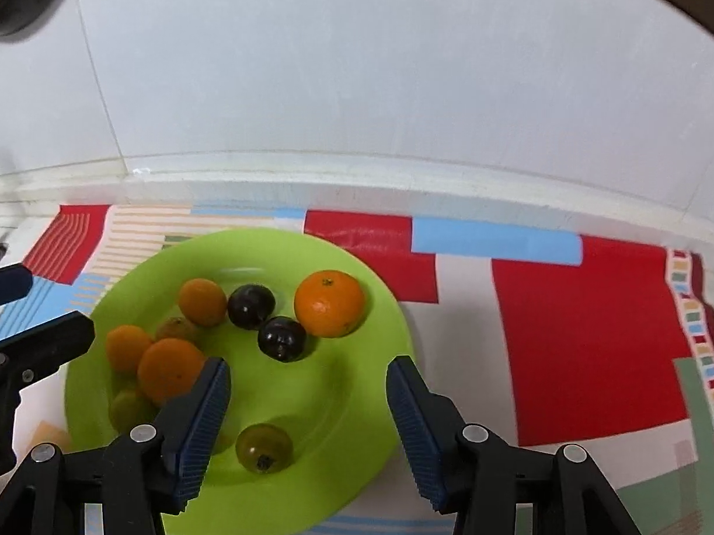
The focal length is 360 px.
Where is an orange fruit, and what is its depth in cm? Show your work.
Pixel: (330, 299)
Opposite edges: (293, 303), (365, 303)
Size in pixels = 365 - 293 = 72 px
Real size ≈ 4.1 cm
Depth = focal length * real size / size in pixels = 360 * 4.1 / 72 = 20.5 cm
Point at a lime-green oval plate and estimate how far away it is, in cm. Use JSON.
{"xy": [327, 399], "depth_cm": 19.1}
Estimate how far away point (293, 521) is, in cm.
13.4
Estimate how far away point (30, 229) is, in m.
0.354
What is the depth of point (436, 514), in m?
0.144
